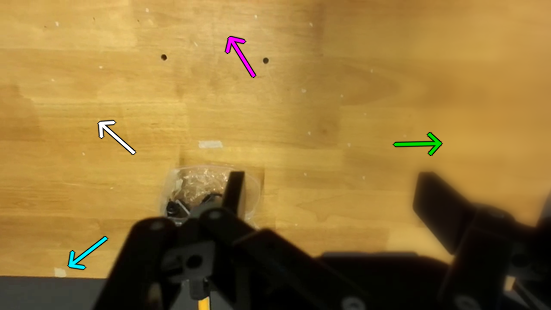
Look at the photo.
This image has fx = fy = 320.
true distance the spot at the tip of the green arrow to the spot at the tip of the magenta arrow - 376 millimetres
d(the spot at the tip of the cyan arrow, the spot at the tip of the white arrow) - 321 millimetres
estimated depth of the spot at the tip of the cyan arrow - 644 millimetres
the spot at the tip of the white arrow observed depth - 538 millimetres
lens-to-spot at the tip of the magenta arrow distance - 476 millimetres
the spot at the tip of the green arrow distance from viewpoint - 522 millimetres
